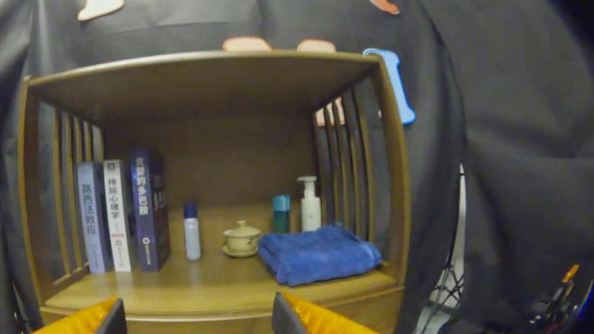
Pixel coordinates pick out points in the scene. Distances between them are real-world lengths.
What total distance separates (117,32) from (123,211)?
1.088 meters

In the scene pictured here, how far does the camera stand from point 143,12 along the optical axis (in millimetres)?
1111

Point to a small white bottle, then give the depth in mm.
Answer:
(191, 231), 706 mm

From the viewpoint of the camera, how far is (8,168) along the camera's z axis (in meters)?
0.671

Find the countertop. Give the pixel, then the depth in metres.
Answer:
(203, 283), 0.539 metres

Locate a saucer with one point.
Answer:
[241,255]

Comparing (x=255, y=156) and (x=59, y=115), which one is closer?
(x=59, y=115)

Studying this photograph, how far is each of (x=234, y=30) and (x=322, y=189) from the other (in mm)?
953

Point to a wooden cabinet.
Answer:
(391, 214)

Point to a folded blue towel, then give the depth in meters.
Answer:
(318,254), 0.579 meters

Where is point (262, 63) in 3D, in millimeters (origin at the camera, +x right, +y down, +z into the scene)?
(-56, -234, 540)

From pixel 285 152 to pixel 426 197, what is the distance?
93.7 cm

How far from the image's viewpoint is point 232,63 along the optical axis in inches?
20.18

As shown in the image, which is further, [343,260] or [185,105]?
[185,105]

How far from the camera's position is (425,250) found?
4.617 feet

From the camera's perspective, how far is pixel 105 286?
450 millimetres

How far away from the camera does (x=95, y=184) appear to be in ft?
1.860

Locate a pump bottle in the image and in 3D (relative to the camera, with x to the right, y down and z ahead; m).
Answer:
(308, 204), at (0.037, 0.122, 0.850)

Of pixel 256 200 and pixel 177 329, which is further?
pixel 256 200

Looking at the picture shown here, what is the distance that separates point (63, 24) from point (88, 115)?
0.948m

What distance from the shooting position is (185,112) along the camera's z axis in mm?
755

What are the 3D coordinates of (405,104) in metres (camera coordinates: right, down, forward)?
(0.613, -0.384, 1.469)

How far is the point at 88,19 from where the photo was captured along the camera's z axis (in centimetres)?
101.9
